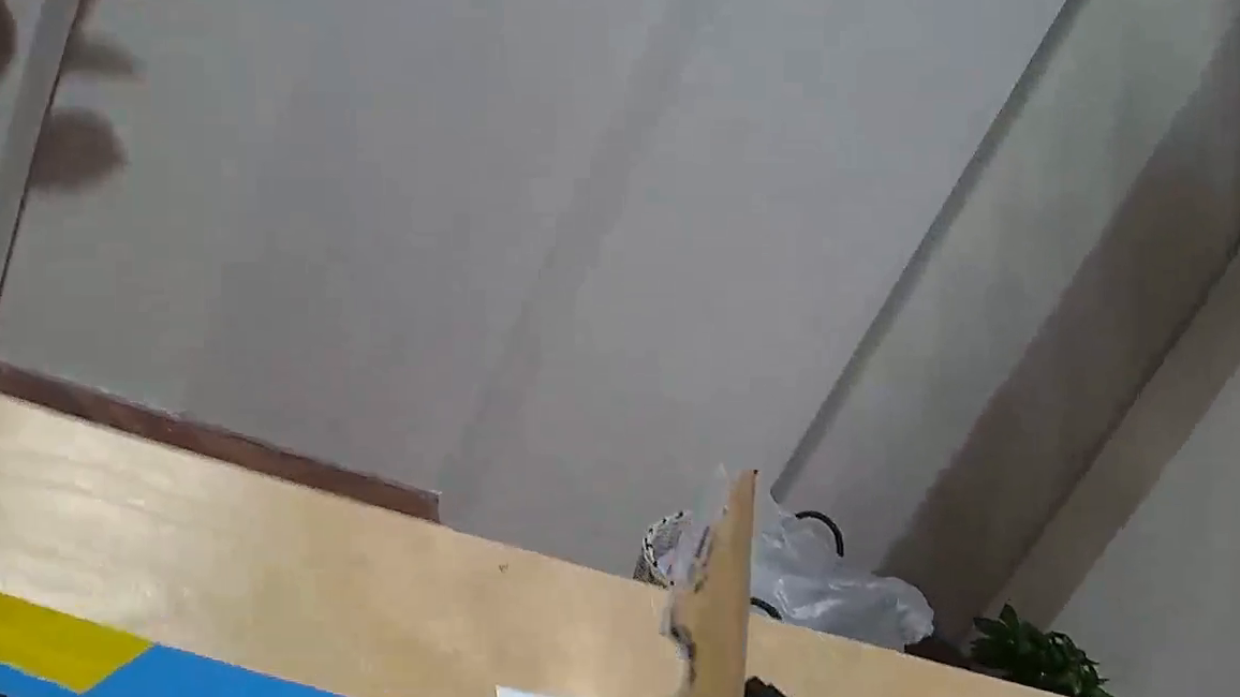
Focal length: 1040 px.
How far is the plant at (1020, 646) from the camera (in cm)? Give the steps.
Real span ≈ 27.7 cm
Opposite edges: (975, 629), (1103, 678)
Span in the image = √((1103 − 975)² + (678 − 629)²) = 137 px
Distance from the camera = focal length × real span / span in the image = 1040 × 27.7 / 137 = 210.3 cm
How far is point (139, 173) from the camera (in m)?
1.529
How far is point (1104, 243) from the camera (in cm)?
206.3
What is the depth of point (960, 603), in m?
2.469
